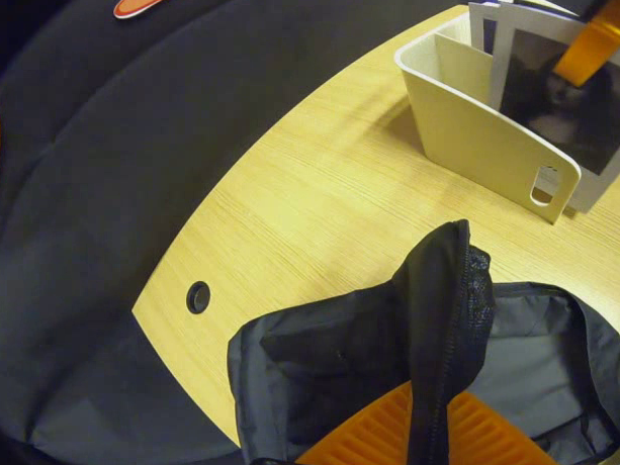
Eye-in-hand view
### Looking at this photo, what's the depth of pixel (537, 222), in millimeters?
Roughly 314 mm.

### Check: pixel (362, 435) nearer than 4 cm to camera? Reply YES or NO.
NO.

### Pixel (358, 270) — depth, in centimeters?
Roughly 39.4 cm.

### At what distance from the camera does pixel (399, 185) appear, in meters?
Roughly 0.422 m.

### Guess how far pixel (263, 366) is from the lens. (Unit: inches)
Roughly 12.8 in.

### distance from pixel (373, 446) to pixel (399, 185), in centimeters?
Roughly 38.6 cm.

